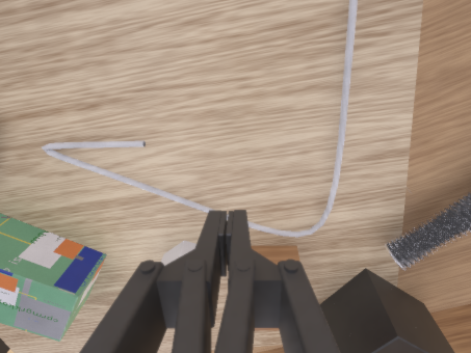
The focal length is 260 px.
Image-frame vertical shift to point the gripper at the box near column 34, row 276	down
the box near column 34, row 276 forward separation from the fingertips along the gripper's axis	1 inch
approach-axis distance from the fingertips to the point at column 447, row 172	2 inches
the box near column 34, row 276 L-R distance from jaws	left by 5 inches
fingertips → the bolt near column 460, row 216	6 inches
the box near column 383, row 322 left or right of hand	right
